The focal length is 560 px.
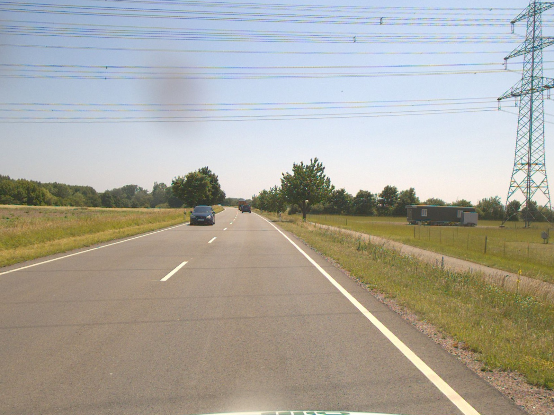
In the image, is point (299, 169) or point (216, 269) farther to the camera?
point (299, 169)

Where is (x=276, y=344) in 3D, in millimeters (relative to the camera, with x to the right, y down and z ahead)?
(-8, 1479, 6318)

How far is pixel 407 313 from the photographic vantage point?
8.32 meters

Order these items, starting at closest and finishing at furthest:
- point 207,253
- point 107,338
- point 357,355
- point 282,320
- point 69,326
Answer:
point 357,355, point 107,338, point 69,326, point 282,320, point 207,253

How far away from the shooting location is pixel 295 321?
298 inches

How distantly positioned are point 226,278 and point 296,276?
1.61 m

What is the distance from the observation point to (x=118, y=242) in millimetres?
22520

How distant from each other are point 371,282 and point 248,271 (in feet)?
10.0

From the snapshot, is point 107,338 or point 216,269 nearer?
point 107,338

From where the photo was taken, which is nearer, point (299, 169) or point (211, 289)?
point (211, 289)

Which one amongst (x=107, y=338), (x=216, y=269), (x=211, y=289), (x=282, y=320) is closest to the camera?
(x=107, y=338)

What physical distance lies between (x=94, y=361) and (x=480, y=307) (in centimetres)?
628

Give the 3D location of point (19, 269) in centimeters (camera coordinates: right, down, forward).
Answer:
(-597, 138, 1297)

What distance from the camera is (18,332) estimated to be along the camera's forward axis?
672cm

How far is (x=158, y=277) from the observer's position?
11887 millimetres

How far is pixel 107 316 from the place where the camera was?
7.73 m

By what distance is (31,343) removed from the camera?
20.0 feet

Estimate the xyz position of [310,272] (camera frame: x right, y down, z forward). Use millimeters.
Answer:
(789, 1454, 13042)

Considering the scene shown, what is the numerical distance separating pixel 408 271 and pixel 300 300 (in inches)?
239

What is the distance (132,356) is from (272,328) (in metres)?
1.97

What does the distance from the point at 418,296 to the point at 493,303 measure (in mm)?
1272

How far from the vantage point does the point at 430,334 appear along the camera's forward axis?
268 inches

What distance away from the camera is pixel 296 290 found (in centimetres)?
1033
